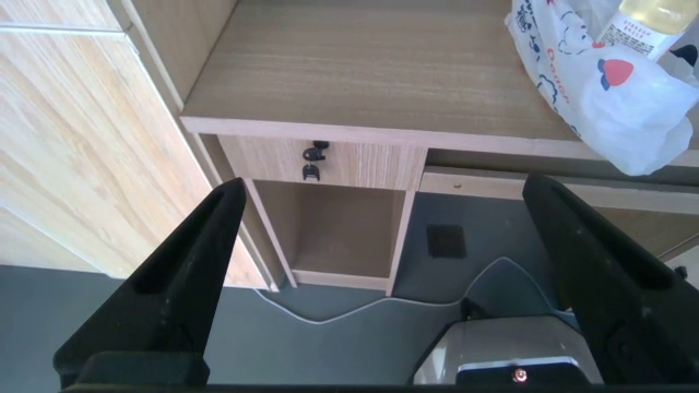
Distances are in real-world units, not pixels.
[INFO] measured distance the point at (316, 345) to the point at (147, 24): 31 inches
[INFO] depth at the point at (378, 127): 16 inches
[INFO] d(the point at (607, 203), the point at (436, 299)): 22 inches
